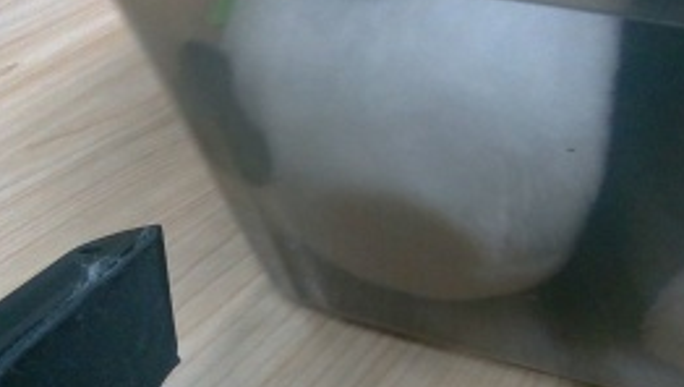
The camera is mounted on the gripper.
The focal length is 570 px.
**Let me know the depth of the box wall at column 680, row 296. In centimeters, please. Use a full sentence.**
In camera coordinates, the box wall at column 680, row 296 has a depth of 9.9 cm.

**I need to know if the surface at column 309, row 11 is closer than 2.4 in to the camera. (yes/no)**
no

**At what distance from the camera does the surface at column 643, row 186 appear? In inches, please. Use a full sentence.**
In camera coordinates, the surface at column 643, row 186 has a depth of 3.3 in.

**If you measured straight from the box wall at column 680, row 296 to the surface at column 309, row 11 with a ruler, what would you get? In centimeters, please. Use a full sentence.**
Between the box wall at column 680, row 296 and the surface at column 309, row 11, the distance is 8.2 cm.

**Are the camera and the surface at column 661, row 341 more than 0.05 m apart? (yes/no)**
yes

